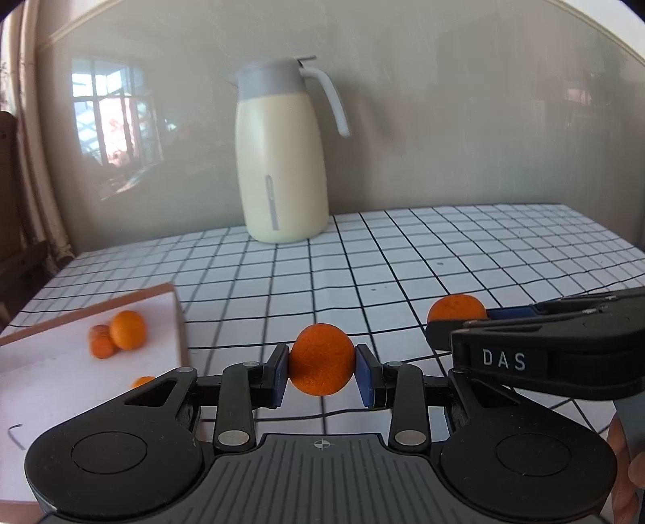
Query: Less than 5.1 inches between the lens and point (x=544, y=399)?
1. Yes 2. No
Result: 2.
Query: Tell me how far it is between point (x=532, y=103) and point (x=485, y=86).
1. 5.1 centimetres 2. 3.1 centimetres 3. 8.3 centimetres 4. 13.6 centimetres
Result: 4.
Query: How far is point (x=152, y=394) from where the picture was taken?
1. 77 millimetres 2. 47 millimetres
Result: 1.
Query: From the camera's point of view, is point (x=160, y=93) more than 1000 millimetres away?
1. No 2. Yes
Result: 1.
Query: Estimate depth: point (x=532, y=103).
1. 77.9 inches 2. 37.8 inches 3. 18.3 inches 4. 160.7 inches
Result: 3.
